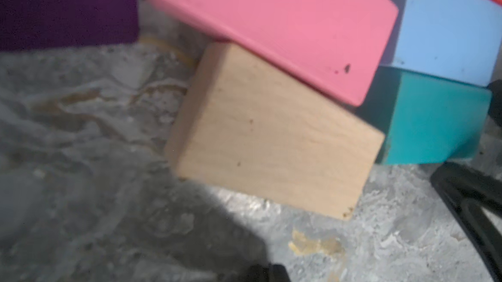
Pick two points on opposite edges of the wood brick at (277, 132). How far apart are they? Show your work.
Physical size: about 2.9 cm
Opposite edges: (251, 195), (299, 81)
Size in pixels = sqrt((299 - 251)^2 + (195 - 81)^2) = 124 px
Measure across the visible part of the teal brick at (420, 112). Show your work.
Physical size: about 2.9 cm
Opposite edges: (409, 163), (429, 75)
Size in pixels = sqrt((429 - 409)^2 + (163 - 75)^2) = 90 px
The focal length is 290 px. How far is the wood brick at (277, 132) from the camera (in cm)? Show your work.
Depth = focal length * physical size / size in pixels = 290 * 2.9 / 124 = 6.8 cm
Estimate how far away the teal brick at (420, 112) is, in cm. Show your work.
Depth = focal length * physical size / size in pixels = 290 * 2.9 / 90 = 9.3 cm
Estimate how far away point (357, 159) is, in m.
0.088
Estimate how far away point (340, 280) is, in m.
0.121
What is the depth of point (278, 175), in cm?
7.5
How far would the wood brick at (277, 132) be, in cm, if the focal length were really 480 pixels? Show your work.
Depth = focal length * physical size / size in pixels = 480 * 2.9 / 124 = 11.2 cm
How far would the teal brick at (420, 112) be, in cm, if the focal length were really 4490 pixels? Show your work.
Depth = focal length * physical size / size in pixels = 4490 * 2.9 / 90 = 144.7 cm
